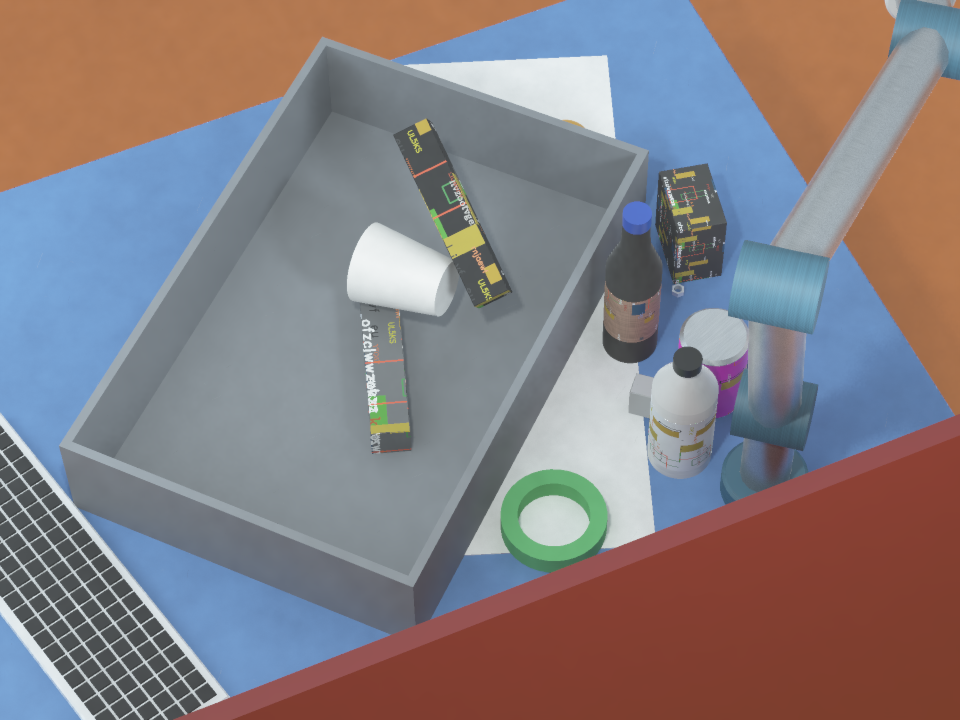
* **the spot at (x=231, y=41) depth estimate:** 4.07 metres
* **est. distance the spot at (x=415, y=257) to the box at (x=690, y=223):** 0.30 metres
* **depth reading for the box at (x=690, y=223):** 2.95 metres
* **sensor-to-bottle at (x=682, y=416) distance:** 2.79 metres
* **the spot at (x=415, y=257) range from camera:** 2.90 metres
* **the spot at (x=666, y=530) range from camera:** 2.37 metres
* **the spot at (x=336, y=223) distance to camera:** 3.08 metres
